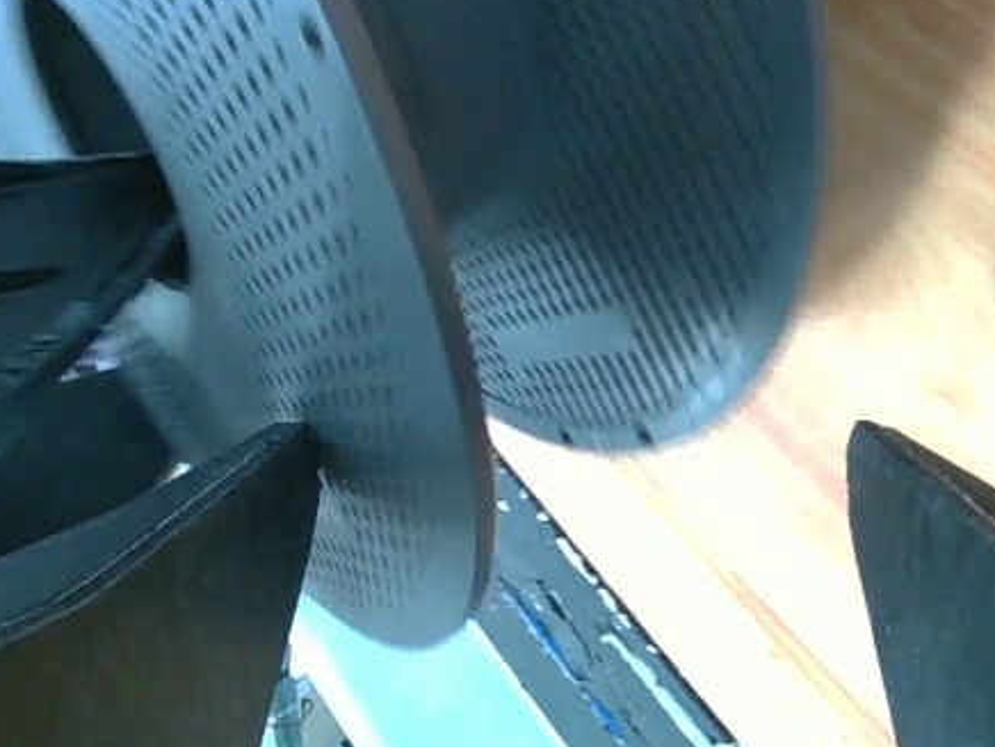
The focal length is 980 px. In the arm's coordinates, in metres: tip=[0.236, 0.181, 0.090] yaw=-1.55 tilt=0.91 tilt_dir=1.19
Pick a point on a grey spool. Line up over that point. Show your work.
Grey spool: at (439, 12)
Spot straight below the gripper: (542, 446)
Offset right in the picture ≈ -0.038 m
Offset up in the picture ≈ 0.056 m
Picture right, in the arm's axes = (cos(yaw), sin(yaw)) = (cos(-1.55), sin(-1.55)) = (0.021, -1.000)
Picture up, in the arm's axes = (-sin(yaw), cos(yaw)) = (1.000, 0.021)
Move = offset right · picture right + offset up · picture up = -0.038 · (0.021, -1.000) + 0.056 · (1.000, 0.021) = (0.055, 0.039) m
Goal = tip + move = (0.236, 0.181) + (0.055, 0.039) = (0.291, 0.220) m
Length of the move = √(0.055² + 0.039²) = 0.067 m
Lined up to begin with (within 0.02 m)? 0.067 ≥ 0.02, so no
